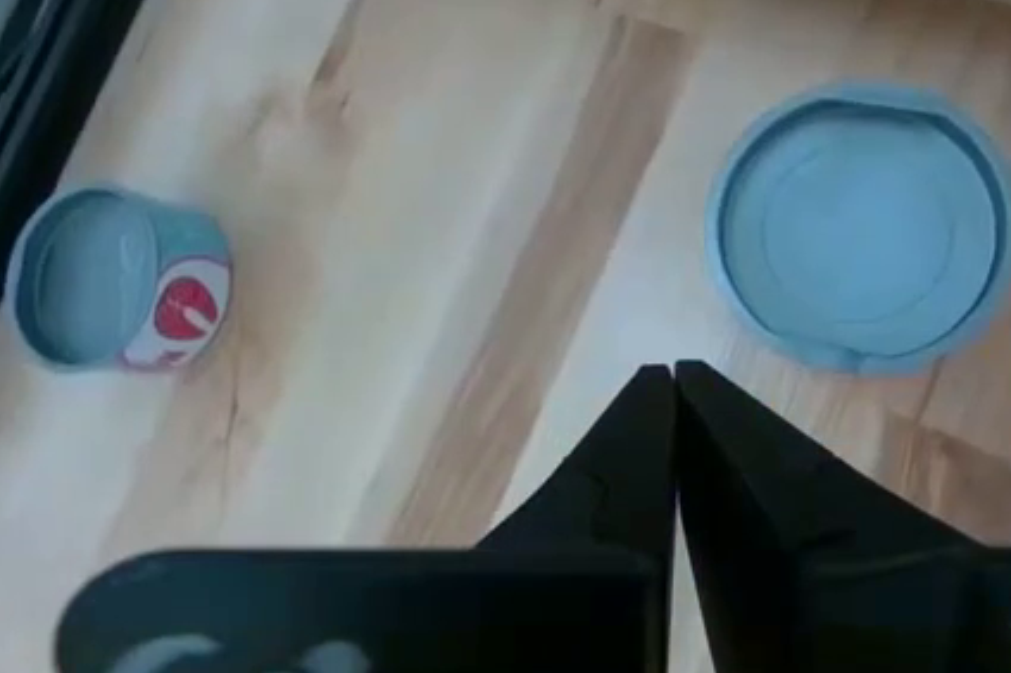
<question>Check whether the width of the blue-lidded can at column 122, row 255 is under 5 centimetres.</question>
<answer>nope</answer>
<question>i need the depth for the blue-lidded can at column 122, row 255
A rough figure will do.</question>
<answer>roughly 26 centimetres</answer>
